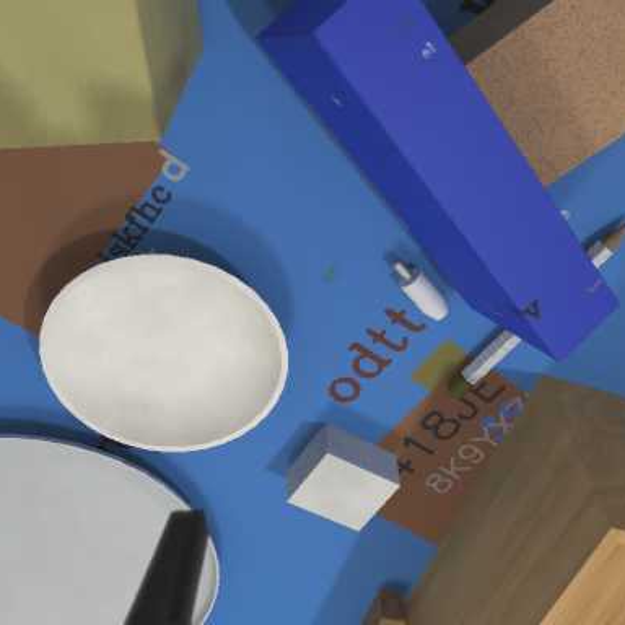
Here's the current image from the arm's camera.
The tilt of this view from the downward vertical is 32°.
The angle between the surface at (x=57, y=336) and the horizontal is 52°.
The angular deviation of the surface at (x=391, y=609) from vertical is 1°.
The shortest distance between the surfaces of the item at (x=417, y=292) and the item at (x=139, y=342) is 5.5cm.
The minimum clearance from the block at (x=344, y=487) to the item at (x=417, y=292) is 8.3cm.
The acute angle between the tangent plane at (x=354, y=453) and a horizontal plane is 90°.
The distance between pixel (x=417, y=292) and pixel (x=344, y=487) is 11.2cm.
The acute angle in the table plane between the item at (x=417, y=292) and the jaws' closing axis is 51°.
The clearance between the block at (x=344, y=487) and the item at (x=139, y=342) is 3.6cm.
